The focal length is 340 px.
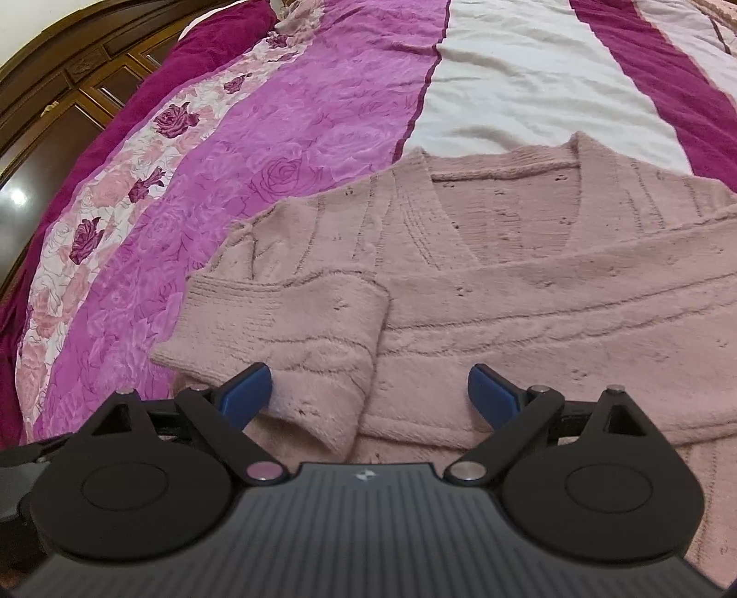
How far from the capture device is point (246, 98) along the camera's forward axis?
0.608 meters

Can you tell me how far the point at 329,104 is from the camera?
44.8 centimetres

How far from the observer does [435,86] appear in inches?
15.16

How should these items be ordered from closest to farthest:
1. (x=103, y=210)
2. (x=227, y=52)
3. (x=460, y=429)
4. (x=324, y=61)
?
(x=460, y=429), (x=103, y=210), (x=324, y=61), (x=227, y=52)

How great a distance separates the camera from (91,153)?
55.3cm

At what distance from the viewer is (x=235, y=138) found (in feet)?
1.607

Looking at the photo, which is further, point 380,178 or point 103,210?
point 103,210

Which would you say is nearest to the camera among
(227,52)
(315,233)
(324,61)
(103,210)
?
(315,233)

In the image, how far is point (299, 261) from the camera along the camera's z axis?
26.7 cm

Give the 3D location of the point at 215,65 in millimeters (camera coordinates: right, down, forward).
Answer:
(-446, -666, 789)

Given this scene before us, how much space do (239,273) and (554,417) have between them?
0.807 ft

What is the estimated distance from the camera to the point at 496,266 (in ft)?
0.644

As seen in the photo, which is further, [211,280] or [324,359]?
[211,280]

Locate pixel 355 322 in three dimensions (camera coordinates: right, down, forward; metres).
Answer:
(-0.005, 0.017, 0.172)

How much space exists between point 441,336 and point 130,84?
1326mm

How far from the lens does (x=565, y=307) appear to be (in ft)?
0.546

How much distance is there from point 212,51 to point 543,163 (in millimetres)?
1034

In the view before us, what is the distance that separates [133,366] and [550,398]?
318 millimetres

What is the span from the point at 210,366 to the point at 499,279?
17.0 cm

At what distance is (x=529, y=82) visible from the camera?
12.77 inches

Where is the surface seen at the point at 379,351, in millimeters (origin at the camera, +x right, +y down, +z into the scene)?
(7, 35, 192)

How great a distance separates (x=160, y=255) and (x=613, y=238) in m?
0.447

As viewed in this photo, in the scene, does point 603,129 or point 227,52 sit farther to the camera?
point 227,52
